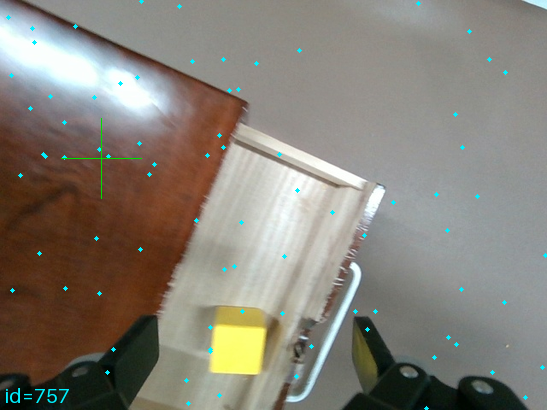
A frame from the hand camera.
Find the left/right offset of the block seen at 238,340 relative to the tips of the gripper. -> Close to 2.7 centimetres to the left.
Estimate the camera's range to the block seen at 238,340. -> About 31.7 centimetres from the camera.
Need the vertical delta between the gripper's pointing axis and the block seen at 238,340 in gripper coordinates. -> The block seen at 238,340 is 7.7 centimetres down.
